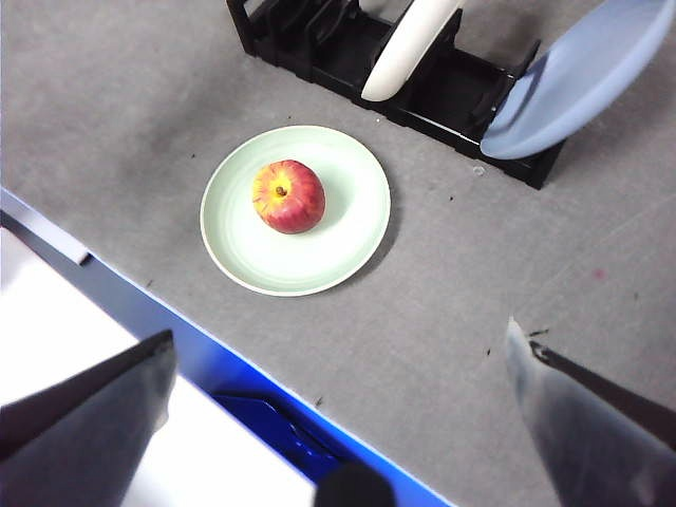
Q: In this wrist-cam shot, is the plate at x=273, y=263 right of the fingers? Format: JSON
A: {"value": false}
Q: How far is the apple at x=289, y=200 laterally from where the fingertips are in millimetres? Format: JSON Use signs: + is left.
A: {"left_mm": 52}
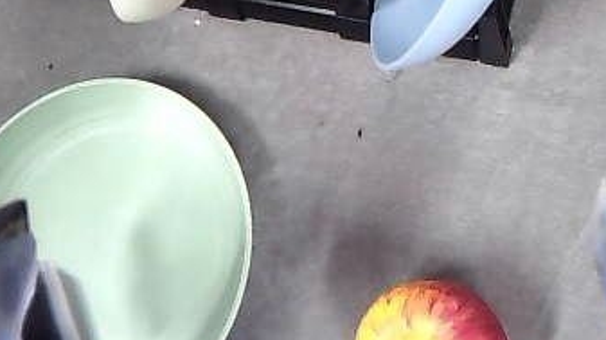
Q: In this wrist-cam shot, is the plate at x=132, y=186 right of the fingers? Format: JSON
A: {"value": false}
